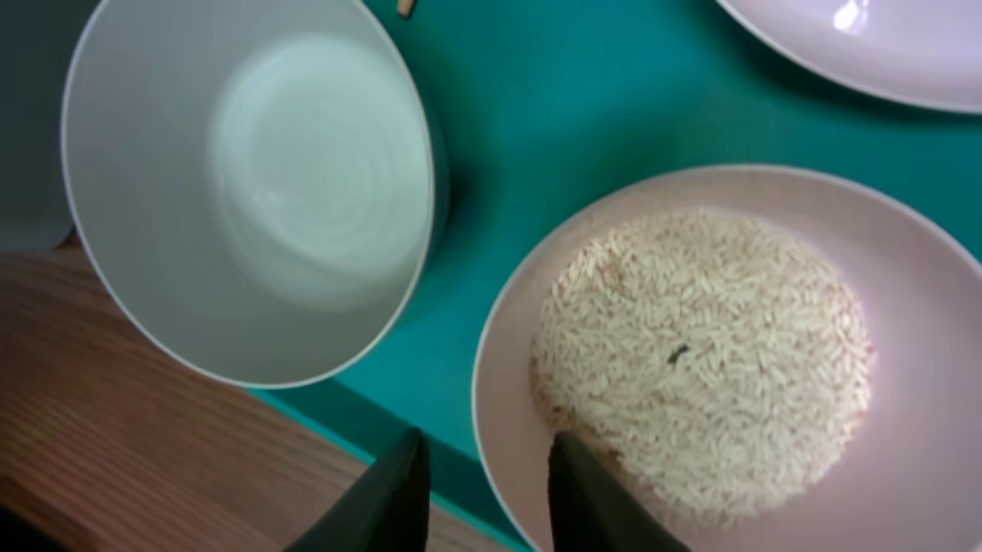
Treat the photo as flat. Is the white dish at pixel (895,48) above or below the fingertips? above
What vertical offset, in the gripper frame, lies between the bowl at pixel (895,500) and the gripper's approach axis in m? 0.030 m down
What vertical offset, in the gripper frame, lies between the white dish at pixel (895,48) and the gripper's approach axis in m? 0.071 m up
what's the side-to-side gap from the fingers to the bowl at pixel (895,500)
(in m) 0.100 m to the right
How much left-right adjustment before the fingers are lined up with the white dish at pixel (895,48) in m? 0.100 m to the right
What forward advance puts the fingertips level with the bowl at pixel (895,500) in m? approximately 0.016 m
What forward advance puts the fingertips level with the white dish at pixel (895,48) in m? approximately 0.063 m
